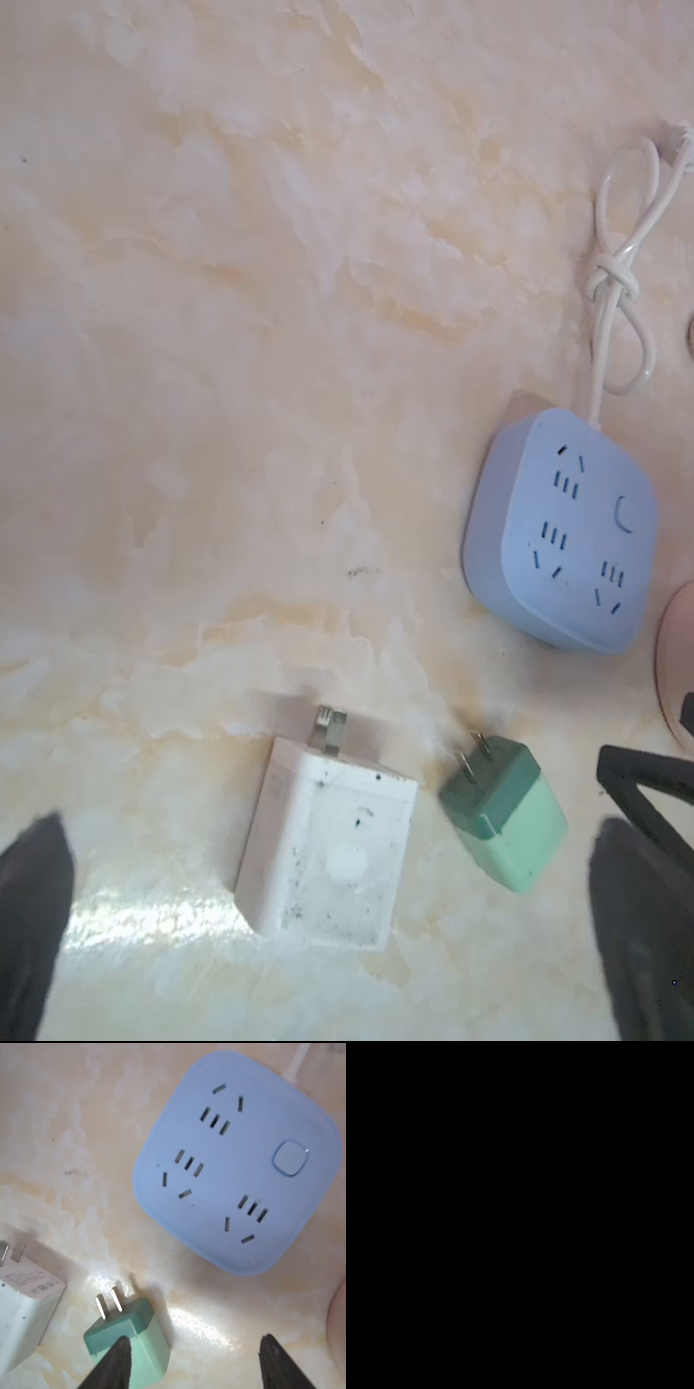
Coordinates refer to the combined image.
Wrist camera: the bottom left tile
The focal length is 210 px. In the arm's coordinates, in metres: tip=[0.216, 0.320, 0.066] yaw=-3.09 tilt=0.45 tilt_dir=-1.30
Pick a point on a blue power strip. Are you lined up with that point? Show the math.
Blue power strip: pixel (236, 1165)
Going straight down, the gripper lands at: (199, 1302)
Gap right in the picture ≈ 0.023 m
Gap up in the picture ≈ 0.083 m
Picture right, in the arm's axes = (cos(yaw), sin(yaw)) = (cos(-3.09), sin(-3.09)) = (-0.999, -0.052)
Picture up, in the arm's axes = (-sin(yaw), cos(yaw)) = (0.052, -0.999)
Move = gap right * picture right + gap up * picture up = 0.023 * (-0.999, -0.052) + 0.083 * (0.052, -0.999) = (-0.019, -0.084) m
Target = tip + move = (0.216, 0.320) + (-0.019, -0.084) = (0.197, 0.236) m
Length of the move = sqrt((-0.019)^2 + (-0.084)^2) = 0.086 m
Lined up (within 0.02 m)? 0.086 >= 0.02, so no
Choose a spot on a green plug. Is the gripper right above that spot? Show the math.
Green plug: pixel (148, 1356)
Going straight down, the gripper lands at: (199, 1302)
Gap right in the picture ≈ -0.029 m
Gap up in the picture ≈ -0.023 m
Picture right, in the arm's axes = (cos(yaw), sin(yaw)) = (cos(-3.09), sin(-3.09)) = (-0.999, -0.052)
Picture up, in the arm's axes = (-sin(yaw), cos(yaw)) = (0.052, -0.999)
Move = gap right * picture right + gap up * picture up = -0.029 * (-0.999, -0.052) + (-0.023) * (0.052, -0.999) = (0.028, 0.024) m
Target = tip + move = (0.216, 0.320) + (0.028, 0.024) = (0.244, 0.344) m
Length of the move = sqrt(0.028^2 + 0.024^2) = 0.037 m
Lined up (within 0.02 m)? 0.037 >= 0.02, so no
